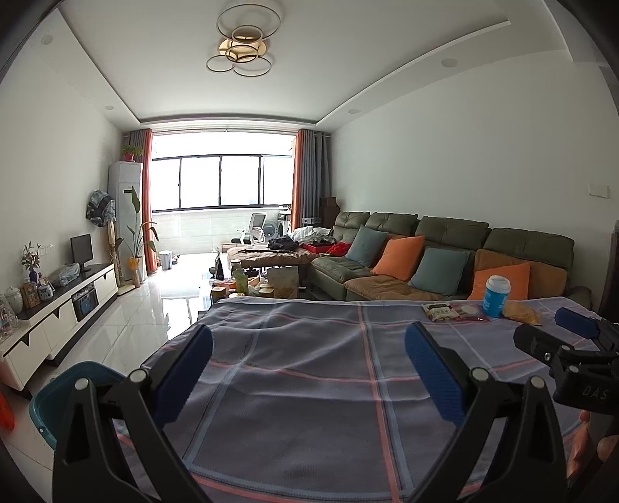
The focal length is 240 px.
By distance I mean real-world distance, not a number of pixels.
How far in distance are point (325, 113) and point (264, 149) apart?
1.729 metres

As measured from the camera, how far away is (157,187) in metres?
3.892

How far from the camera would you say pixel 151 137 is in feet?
9.208

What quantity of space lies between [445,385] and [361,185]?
3.322 metres

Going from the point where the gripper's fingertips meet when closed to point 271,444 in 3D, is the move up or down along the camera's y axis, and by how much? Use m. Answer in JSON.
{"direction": "down", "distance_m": 0.123}

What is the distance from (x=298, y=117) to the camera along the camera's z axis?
3.268m

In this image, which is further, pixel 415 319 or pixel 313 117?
pixel 313 117

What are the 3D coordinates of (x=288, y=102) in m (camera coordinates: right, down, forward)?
(-0.300, -2.090, 2.724)

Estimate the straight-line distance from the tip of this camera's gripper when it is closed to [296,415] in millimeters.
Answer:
131

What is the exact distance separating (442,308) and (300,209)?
11.830ft

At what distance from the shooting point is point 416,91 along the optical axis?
1964 millimetres

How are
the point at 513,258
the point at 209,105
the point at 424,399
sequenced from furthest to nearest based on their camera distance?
1. the point at 209,105
2. the point at 513,258
3. the point at 424,399

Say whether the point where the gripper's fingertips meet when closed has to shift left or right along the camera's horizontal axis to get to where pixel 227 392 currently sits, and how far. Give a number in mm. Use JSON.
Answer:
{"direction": "left", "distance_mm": 87}

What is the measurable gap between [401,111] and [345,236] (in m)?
1.693

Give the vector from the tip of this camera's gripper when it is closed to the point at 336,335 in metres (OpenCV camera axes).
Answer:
(0.038, 0.084, 0.218)

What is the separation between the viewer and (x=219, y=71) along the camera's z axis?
166.2 cm

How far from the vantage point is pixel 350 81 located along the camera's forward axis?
2.114 meters

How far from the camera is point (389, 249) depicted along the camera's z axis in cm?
200.7

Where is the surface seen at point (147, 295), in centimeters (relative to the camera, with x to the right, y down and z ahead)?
(-194.1, 45.3, 232.6)

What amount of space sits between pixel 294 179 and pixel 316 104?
1342 millimetres

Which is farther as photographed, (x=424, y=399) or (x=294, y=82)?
(x=294, y=82)

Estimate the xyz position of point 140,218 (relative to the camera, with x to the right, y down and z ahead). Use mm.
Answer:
(-2405, -553, 2709)

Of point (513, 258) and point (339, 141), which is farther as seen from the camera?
point (339, 141)

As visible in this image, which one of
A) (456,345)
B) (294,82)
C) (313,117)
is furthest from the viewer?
(313,117)

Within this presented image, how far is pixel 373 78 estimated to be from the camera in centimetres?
199.3

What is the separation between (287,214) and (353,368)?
438.7cm

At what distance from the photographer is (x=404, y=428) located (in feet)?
0.550
